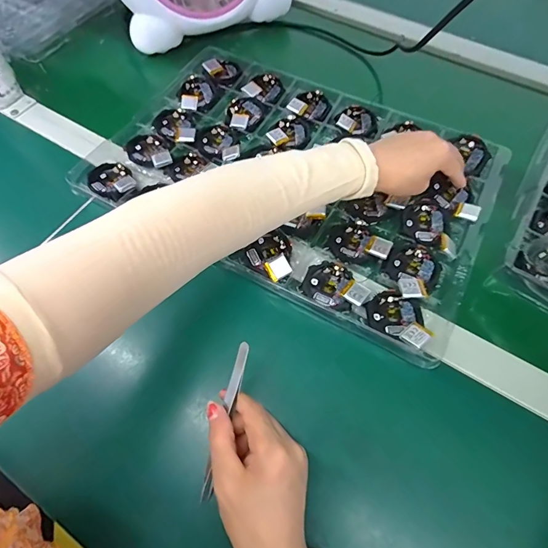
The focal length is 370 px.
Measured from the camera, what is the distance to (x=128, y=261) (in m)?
0.23

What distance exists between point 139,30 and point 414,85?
42.0 cm

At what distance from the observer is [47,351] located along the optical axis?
190mm

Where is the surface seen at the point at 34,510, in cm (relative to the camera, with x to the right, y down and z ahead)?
(-17.5, 17.2, 26.8)

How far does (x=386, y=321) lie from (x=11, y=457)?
408mm

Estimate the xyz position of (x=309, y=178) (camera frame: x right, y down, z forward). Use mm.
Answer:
(29, -79, 304)

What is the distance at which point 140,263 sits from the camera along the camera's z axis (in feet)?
0.77

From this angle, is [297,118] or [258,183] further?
[297,118]

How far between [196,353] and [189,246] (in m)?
0.22

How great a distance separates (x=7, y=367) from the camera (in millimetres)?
177

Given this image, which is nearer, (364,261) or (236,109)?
(364,261)

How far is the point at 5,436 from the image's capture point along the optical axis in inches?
15.11

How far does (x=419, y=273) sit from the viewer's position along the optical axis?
37.2cm

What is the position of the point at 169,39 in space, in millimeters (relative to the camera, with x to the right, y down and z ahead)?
(-158, -356, 556)

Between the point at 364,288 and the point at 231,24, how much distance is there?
0.49 meters

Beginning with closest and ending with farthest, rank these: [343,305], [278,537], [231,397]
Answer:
[278,537], [231,397], [343,305]

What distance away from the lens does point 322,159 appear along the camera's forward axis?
31.5 cm

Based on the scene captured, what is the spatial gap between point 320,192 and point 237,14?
42.4cm

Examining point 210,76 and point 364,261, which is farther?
point 210,76

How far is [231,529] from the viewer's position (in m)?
0.25

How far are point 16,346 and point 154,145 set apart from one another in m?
0.34

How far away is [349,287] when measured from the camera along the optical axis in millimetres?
350

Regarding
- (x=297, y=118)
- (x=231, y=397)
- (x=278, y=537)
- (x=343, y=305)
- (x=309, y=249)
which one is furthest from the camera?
(x=297, y=118)
